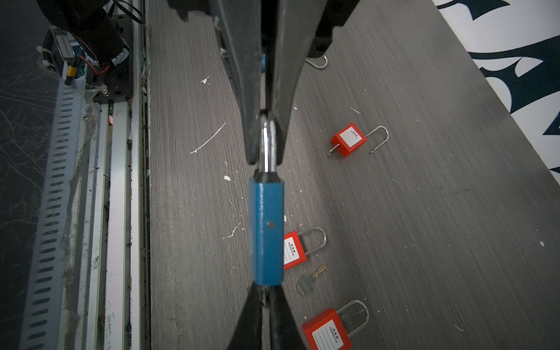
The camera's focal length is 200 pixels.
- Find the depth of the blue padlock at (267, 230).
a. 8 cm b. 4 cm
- a.
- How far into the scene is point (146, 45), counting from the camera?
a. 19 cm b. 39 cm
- b.
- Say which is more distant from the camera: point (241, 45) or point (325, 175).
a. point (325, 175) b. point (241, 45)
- a.
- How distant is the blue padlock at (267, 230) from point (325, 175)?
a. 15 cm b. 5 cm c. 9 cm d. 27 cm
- d.
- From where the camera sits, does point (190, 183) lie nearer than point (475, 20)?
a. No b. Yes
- b.
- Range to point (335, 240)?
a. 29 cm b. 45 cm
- a.
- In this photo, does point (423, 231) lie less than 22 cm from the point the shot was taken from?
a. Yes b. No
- b.
